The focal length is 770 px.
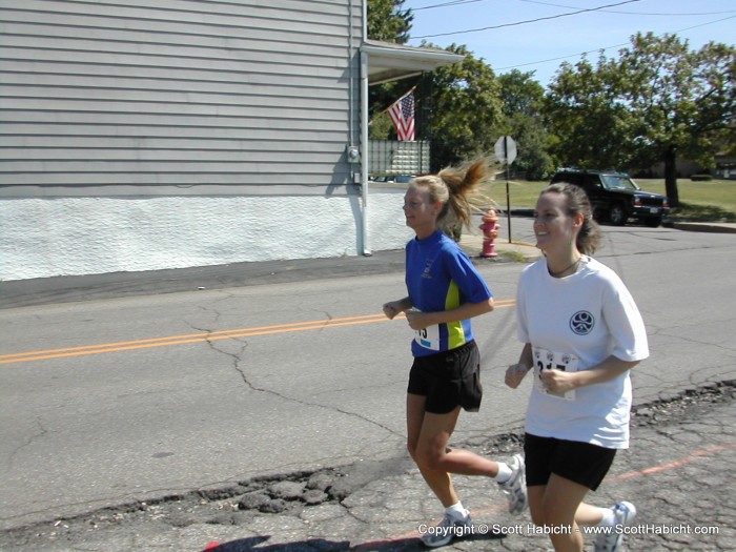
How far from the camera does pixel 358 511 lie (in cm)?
422

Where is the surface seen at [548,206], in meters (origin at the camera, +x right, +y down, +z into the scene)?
(0.71, -0.27, 3.05)

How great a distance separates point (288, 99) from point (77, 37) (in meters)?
3.97

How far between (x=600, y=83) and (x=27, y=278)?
2609cm

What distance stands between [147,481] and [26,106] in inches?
400

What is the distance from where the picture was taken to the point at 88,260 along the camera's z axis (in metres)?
13.5

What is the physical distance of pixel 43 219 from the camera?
42.9 feet

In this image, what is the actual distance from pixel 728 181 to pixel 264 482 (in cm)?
6497

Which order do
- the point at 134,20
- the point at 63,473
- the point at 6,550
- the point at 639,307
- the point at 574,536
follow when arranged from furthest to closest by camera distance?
1. the point at 134,20
2. the point at 639,307
3. the point at 63,473
4. the point at 6,550
5. the point at 574,536

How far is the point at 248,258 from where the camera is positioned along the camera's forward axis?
48.8ft

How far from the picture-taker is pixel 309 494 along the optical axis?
446cm

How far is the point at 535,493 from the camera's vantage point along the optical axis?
10.2 feet

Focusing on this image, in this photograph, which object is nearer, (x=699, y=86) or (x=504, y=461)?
(x=504, y=461)

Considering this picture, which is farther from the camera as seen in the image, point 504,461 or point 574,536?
point 504,461

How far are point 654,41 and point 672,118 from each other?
325cm

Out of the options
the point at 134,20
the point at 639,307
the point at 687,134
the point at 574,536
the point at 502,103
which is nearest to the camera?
the point at 574,536

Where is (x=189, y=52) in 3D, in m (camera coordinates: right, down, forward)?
(-3.27, -4.11, 14.14)

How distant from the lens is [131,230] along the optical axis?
13.8 m

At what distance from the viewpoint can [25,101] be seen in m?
12.9

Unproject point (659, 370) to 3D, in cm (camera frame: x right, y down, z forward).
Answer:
(263, 85, 696)

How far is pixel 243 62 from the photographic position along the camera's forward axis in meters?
14.6

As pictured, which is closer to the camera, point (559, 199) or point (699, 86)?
point (559, 199)

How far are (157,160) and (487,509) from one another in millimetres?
11266
